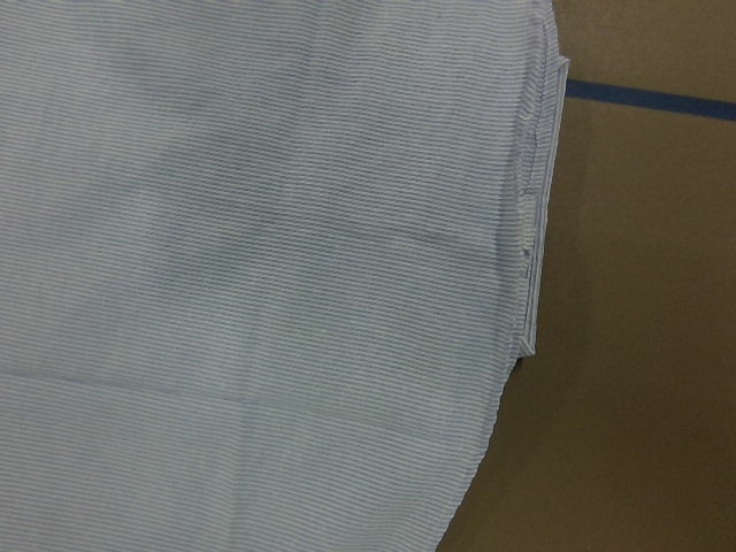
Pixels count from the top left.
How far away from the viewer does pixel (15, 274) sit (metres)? 0.295 metres
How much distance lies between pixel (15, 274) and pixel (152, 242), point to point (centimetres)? 8.2 centimetres
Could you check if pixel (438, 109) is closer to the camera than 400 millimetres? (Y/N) Y
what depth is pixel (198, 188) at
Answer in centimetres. 28.6 centimetres
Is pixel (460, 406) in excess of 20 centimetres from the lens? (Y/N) Y
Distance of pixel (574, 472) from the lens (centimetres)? 28.9 centimetres
